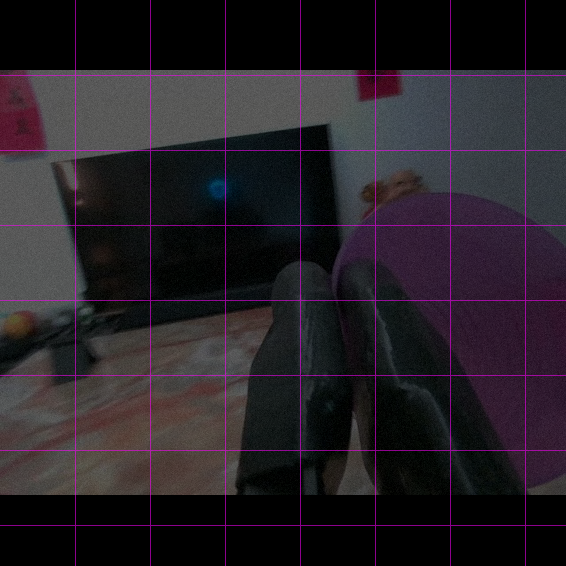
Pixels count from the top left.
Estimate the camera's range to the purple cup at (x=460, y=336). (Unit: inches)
5.0 inches
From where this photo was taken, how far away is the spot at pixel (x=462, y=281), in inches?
4.7 inches
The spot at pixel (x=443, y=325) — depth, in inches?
5.1 inches
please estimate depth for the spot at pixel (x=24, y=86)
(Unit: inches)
51.6 inches
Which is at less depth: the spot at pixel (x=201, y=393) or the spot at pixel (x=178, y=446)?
The spot at pixel (x=178, y=446)
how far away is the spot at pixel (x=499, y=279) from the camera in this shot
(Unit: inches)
4.5 inches
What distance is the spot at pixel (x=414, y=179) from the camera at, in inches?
52.8 inches
